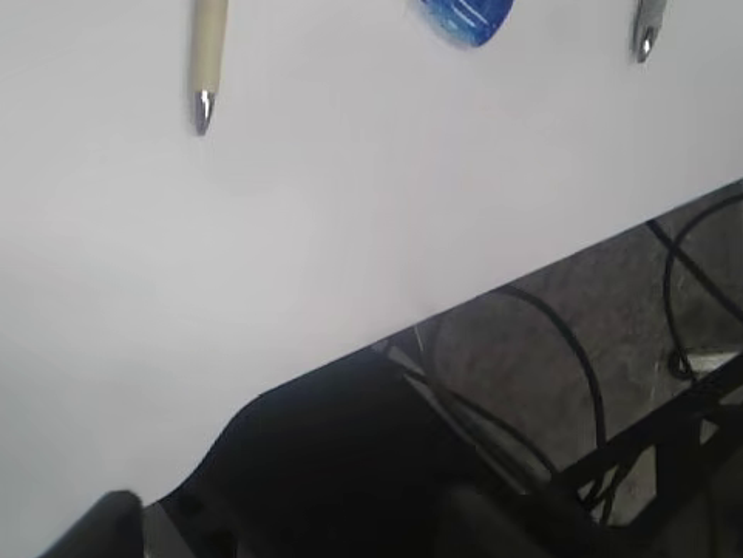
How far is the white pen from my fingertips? 228 mm
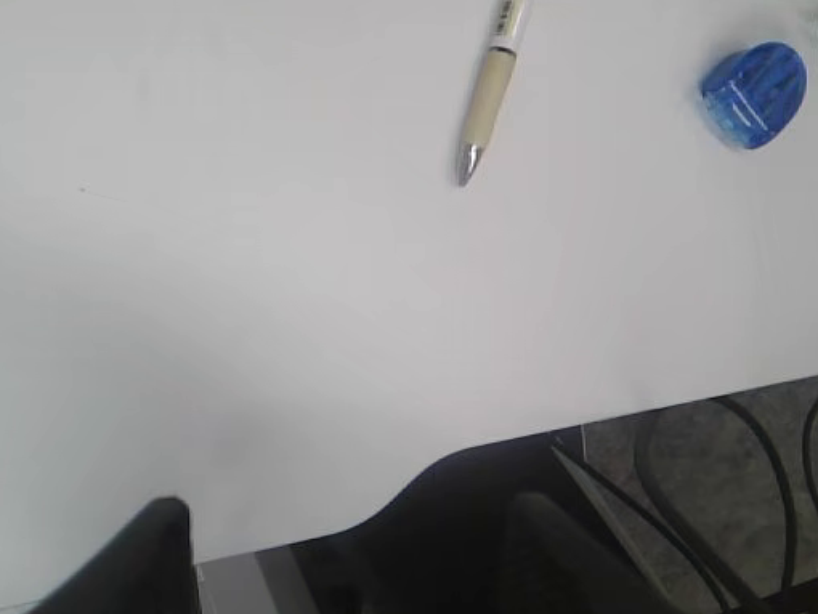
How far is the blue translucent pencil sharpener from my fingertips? 310 mm
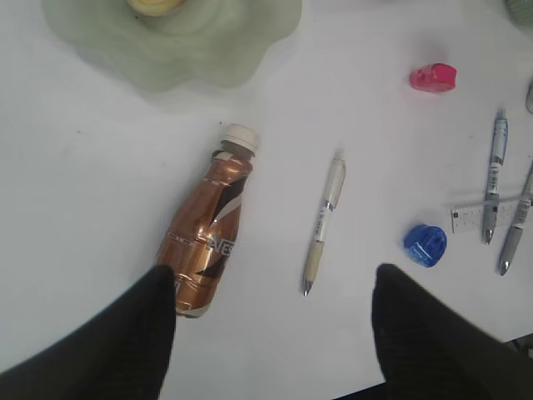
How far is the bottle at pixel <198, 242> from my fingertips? 214 mm
